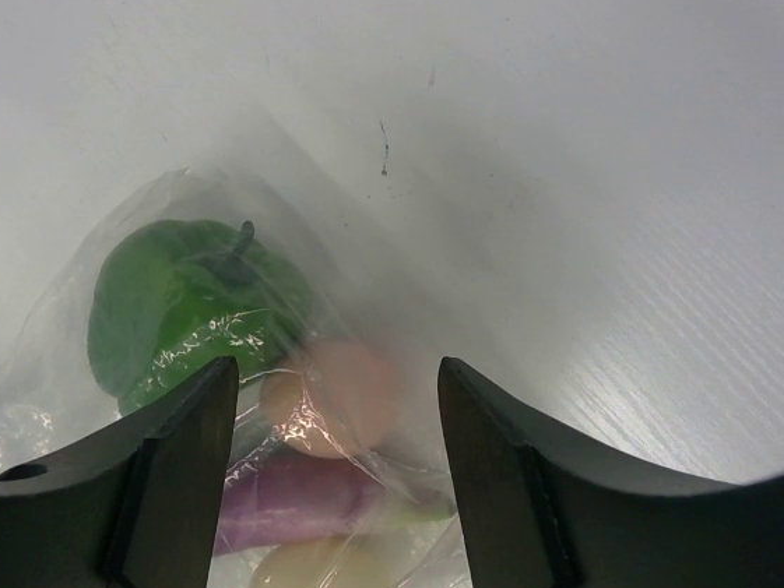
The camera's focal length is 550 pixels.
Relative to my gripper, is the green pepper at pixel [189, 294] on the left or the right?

Left.

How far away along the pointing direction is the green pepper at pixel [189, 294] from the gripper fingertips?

About 4.2 cm.

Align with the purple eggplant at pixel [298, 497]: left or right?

Left.

